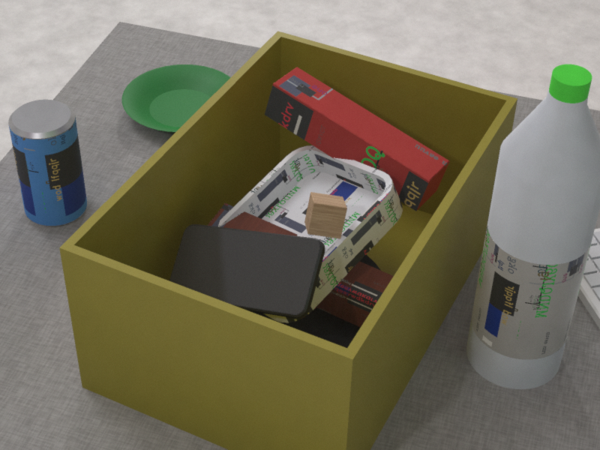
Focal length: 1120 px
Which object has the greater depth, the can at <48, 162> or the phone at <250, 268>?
can
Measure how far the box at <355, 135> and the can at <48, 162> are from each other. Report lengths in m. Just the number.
0.315
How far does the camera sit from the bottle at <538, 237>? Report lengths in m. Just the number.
0.900
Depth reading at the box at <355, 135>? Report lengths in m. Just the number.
1.032
